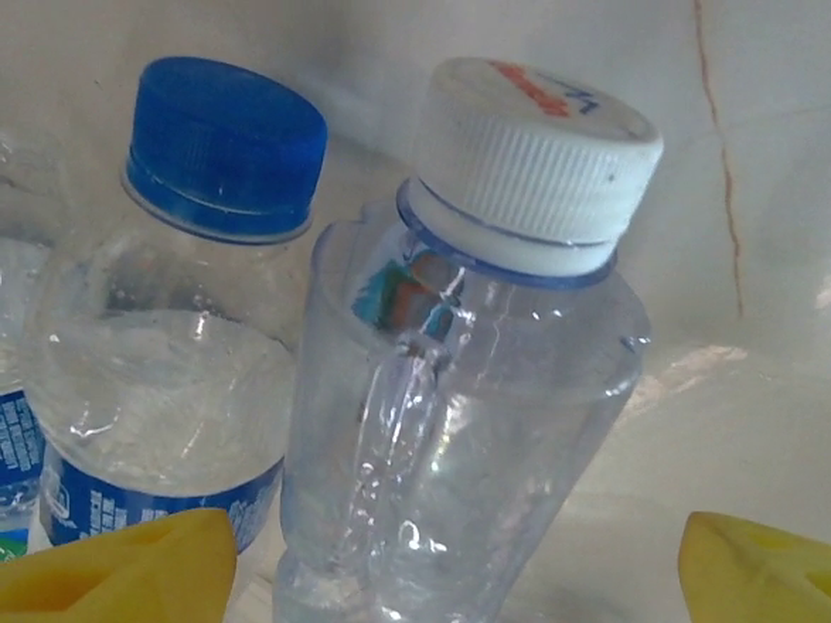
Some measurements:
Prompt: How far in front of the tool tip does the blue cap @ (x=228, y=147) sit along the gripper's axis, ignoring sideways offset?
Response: 1.8 cm

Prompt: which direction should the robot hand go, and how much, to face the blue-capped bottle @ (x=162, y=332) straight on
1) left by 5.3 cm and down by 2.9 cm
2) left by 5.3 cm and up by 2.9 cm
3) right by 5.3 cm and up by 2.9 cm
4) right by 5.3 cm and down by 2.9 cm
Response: 2

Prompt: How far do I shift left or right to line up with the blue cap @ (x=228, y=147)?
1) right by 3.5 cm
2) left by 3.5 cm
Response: 2

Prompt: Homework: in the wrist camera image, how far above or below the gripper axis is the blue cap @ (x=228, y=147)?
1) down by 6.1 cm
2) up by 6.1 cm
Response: 2

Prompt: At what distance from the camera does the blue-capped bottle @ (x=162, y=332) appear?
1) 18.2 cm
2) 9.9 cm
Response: 2

